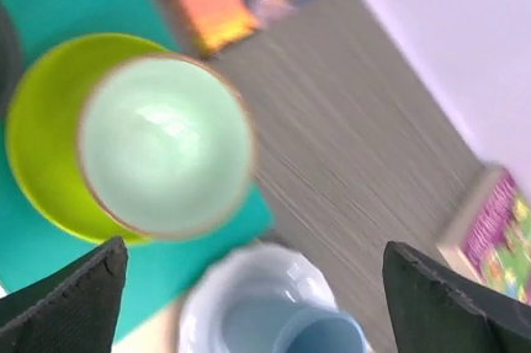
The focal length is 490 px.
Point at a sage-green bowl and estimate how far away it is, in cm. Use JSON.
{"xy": [166, 145], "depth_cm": 35.1}
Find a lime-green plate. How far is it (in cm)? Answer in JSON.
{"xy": [54, 87], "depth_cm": 32.5}
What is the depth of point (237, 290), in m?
0.40
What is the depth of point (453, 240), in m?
0.53
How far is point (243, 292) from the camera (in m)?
0.40
